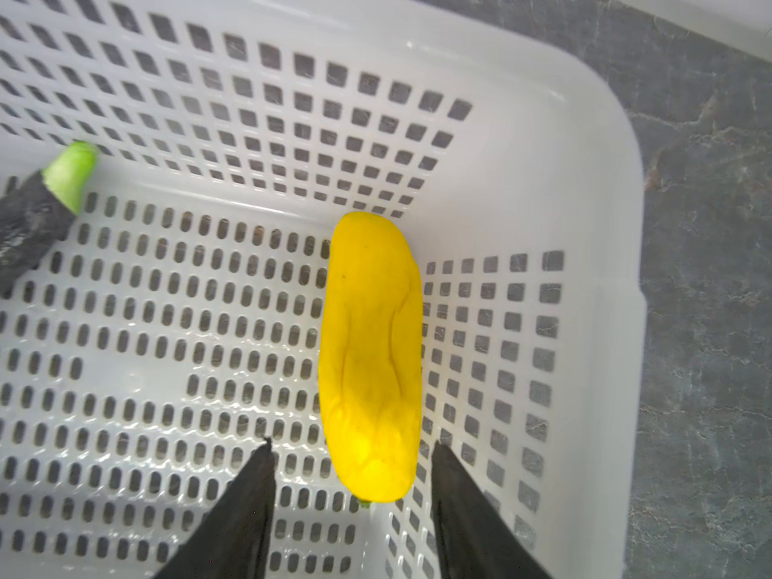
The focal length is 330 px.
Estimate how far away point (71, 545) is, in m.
0.165
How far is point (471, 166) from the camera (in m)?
0.131
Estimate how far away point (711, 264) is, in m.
0.223
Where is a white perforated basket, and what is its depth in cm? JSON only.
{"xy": [72, 429], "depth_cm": 16.8}
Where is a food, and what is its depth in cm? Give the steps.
Position in the image: (371, 324)
Endpoints: (320, 356), (420, 357)
Span in the image = sqrt((420 - 320)^2 + (357 - 356)^2) = 100 px
True span: about 4.4 cm
Depth = focal length * true span / span in the image = 330 * 4.4 / 100 = 14.5 cm
